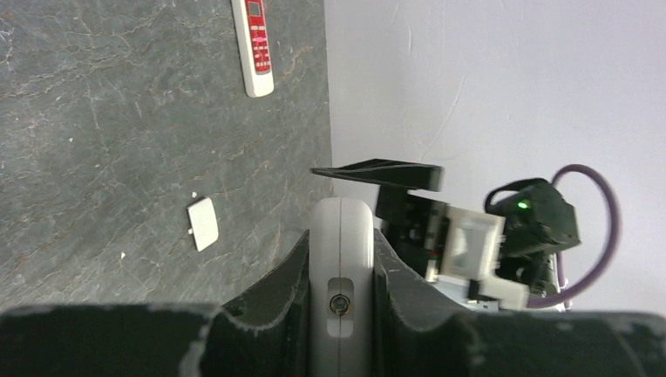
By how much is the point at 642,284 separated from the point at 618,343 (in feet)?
3.18

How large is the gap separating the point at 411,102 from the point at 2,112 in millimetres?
702

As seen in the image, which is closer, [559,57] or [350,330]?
[350,330]

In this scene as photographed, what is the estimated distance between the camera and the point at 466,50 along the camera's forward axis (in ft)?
2.46

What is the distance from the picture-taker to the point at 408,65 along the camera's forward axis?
0.79 metres

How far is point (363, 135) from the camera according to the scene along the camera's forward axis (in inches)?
33.50

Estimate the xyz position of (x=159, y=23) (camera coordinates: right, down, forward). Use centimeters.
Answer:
(-15.3, -14.6, 33.3)

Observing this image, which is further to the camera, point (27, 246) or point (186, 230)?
point (186, 230)

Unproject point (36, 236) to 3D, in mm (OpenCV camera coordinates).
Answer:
(-186, 30, 240)

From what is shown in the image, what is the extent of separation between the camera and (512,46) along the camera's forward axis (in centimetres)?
72.4

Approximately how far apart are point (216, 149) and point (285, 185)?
0.19m

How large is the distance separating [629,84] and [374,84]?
49.0 centimetres

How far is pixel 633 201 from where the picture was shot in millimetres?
721

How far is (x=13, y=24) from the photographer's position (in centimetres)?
22.5

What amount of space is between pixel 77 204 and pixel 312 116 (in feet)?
1.59

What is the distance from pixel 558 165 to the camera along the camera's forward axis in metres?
0.75

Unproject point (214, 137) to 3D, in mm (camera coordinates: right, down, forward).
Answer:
(-130, -56, 415)

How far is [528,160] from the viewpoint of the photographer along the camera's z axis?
0.76 meters

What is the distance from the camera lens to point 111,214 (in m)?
0.29

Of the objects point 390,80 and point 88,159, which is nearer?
point 88,159

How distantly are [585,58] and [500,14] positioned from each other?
7.14 inches

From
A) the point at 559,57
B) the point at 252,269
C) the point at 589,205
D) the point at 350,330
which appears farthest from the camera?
the point at 589,205

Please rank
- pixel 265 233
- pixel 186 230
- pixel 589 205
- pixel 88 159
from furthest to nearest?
1. pixel 589 205
2. pixel 265 233
3. pixel 186 230
4. pixel 88 159
